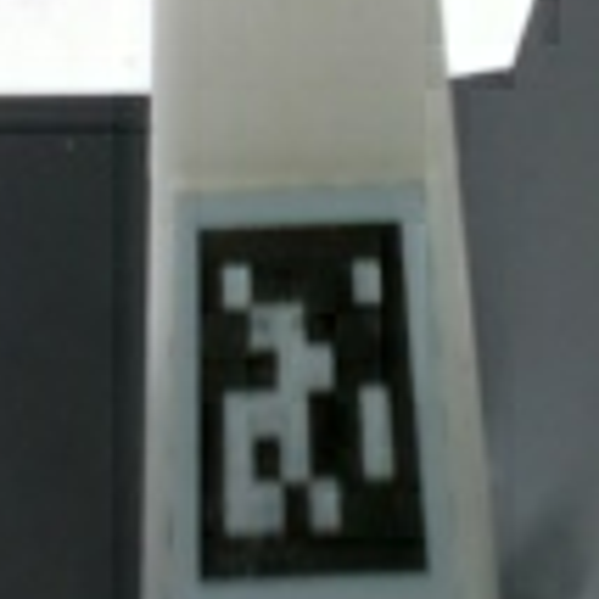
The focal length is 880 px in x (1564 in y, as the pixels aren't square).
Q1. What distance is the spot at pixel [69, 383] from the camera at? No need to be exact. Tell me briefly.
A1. About 0.26 m.

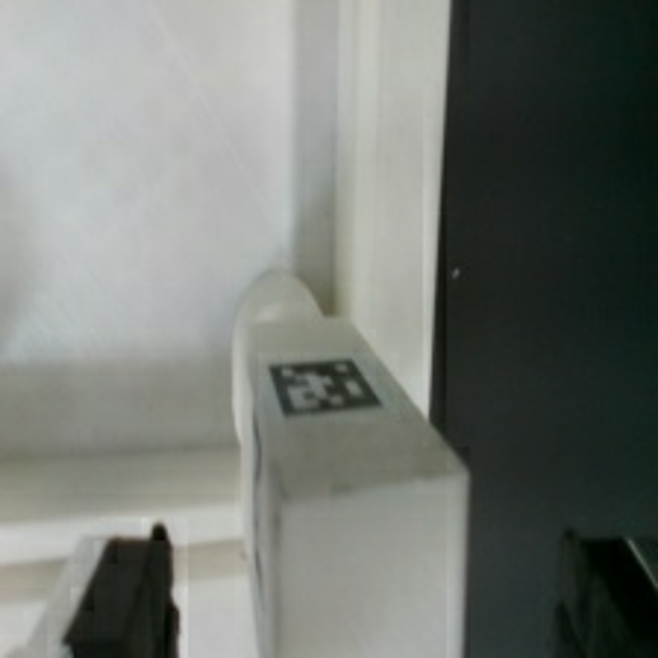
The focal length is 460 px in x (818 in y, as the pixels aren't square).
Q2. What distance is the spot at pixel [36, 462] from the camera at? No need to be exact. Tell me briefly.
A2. About 0.15 m.

